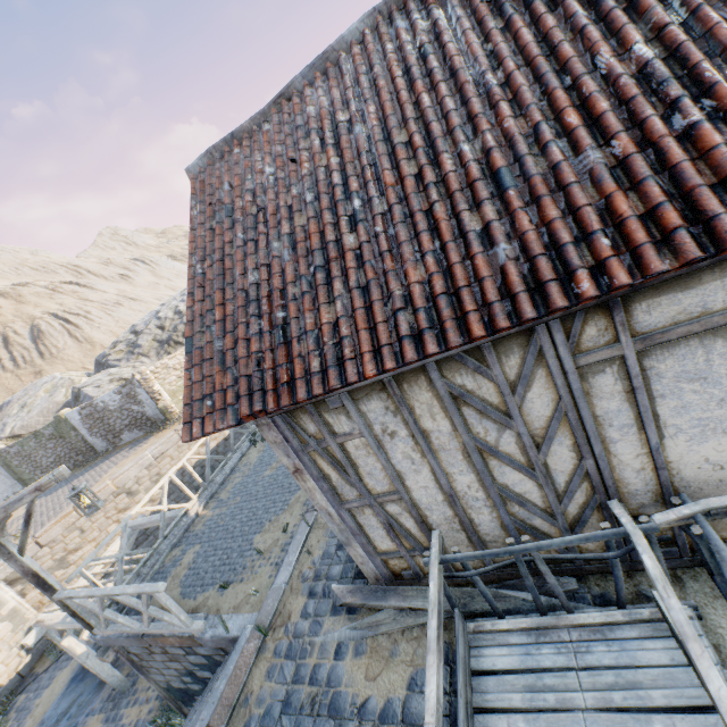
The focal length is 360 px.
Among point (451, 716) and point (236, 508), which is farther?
point (236, 508)

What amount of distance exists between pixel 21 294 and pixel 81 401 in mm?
48214

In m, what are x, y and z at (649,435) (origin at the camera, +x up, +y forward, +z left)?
(-0.57, 2.88, -2.26)

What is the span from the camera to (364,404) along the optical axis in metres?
3.47

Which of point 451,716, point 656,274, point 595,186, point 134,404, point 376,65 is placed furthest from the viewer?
point 134,404

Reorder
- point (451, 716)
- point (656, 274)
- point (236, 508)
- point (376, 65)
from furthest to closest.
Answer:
point (236, 508) → point (376, 65) → point (451, 716) → point (656, 274)

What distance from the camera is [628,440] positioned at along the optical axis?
298 cm

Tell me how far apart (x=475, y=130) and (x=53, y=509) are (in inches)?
839

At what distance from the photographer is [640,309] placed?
2.51 m

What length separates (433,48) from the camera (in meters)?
3.75

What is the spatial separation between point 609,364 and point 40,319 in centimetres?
6535

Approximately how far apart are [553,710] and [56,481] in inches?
304

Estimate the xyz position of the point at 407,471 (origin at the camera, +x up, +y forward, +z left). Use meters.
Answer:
(-1.12, 3.74, -0.45)

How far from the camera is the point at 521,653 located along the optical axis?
3.34 metres

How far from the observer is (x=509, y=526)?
3.70 meters

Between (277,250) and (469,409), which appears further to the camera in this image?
(277,250)

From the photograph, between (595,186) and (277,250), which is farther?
(277,250)

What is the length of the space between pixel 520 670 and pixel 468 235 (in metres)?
3.84

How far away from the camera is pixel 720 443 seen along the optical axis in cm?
281

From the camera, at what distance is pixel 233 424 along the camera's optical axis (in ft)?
12.3

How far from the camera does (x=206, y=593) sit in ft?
20.9

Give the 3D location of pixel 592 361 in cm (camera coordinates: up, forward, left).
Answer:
(1, 272, -171)

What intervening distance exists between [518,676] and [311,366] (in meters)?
3.32
